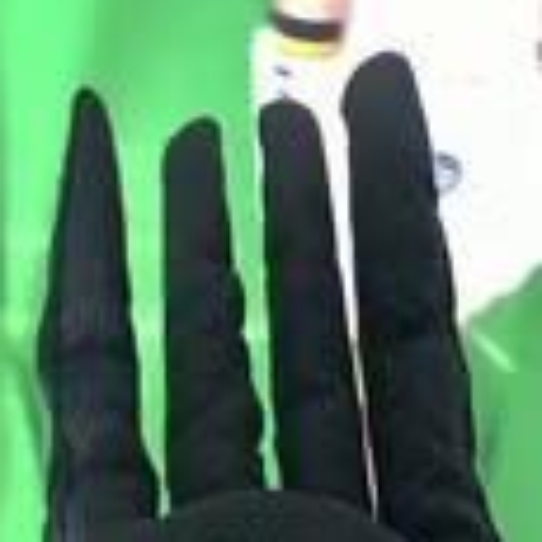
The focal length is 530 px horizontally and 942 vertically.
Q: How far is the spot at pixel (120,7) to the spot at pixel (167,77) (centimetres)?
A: ~12.3 centimeters
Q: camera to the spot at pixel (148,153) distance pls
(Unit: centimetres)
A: ~114.9 centimeters
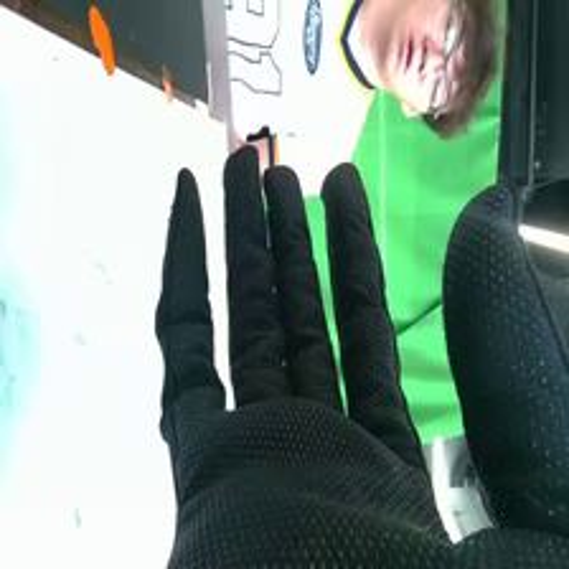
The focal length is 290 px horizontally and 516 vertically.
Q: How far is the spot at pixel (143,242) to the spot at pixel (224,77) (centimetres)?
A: ~30.5 centimeters
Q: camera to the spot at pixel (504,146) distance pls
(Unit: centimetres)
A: ~264.7 centimeters
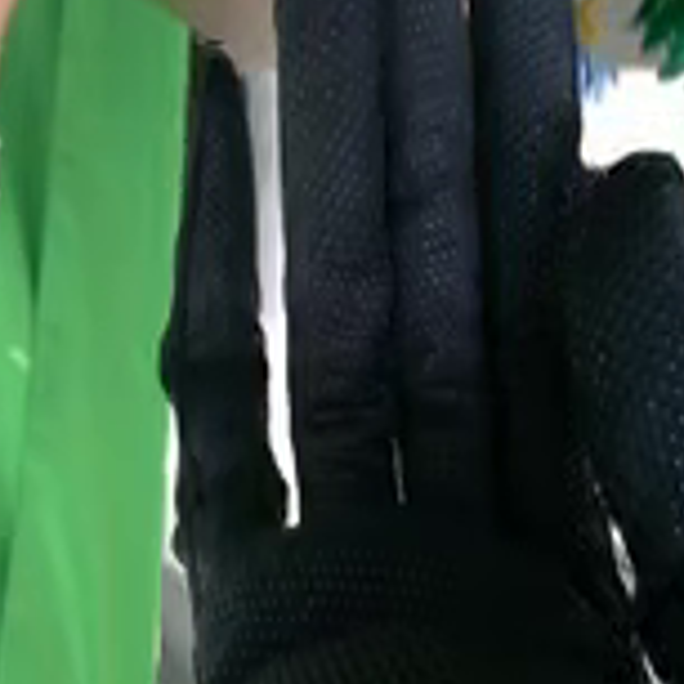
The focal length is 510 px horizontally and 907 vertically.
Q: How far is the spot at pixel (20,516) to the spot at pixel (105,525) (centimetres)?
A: ~18.3 centimeters
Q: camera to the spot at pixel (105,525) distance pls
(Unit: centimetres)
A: ~128.6 centimeters
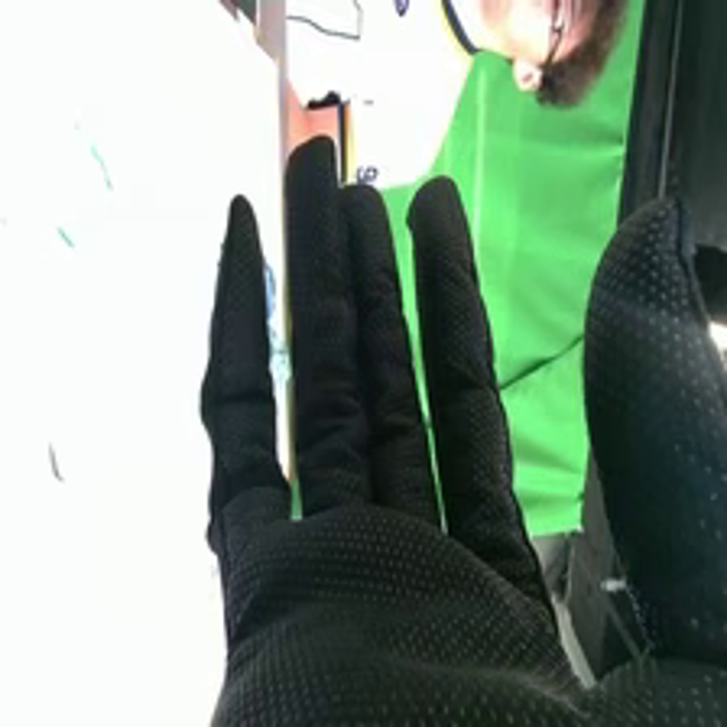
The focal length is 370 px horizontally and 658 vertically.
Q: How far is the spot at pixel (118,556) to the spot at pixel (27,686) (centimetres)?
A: ~4.7 centimeters
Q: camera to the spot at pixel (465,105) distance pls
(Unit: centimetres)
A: ~145.9 centimeters
